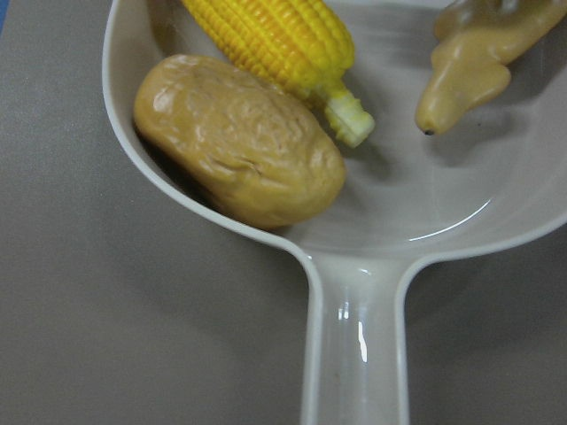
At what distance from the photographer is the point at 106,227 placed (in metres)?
0.21

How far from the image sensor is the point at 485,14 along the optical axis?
0.642ft

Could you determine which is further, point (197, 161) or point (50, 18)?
point (50, 18)

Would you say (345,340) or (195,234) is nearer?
(345,340)

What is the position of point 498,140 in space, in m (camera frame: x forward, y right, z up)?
(0.217, 0.113, 0.039)

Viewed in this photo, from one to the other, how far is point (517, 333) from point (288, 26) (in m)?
0.18

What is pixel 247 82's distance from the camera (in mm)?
167

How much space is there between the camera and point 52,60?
0.23 m

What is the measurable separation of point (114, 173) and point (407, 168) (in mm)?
151

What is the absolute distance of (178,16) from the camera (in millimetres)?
227

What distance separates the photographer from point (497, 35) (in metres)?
0.20

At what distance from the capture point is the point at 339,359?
0.437ft

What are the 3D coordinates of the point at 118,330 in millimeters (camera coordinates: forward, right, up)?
(195, -79, -55)

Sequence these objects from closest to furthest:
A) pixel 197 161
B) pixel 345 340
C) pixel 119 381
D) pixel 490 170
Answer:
pixel 345 340
pixel 197 161
pixel 119 381
pixel 490 170

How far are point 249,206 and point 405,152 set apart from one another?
0.10m

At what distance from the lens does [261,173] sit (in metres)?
0.16

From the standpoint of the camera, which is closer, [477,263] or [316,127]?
[316,127]

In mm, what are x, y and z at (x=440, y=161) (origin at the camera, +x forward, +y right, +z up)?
(215, 82, 28)

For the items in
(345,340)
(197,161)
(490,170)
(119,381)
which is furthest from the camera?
(490,170)

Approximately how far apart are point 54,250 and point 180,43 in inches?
4.96

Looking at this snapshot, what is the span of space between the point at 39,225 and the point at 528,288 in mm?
245

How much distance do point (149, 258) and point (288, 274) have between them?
69mm

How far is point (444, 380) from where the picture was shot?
19.3 centimetres
